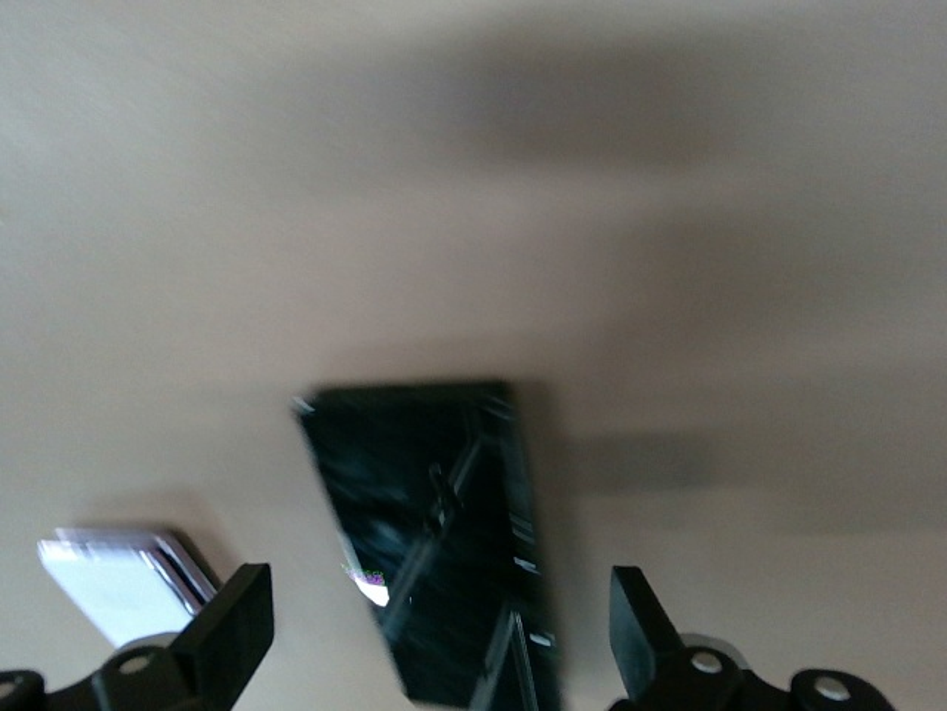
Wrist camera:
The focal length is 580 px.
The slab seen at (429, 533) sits four centimetres from the gripper's fingertips.
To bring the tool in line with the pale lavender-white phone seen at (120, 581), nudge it left.
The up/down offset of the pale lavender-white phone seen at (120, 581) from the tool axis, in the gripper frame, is five centimetres down.
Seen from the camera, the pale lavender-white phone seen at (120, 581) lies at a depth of twenty-six centimetres.
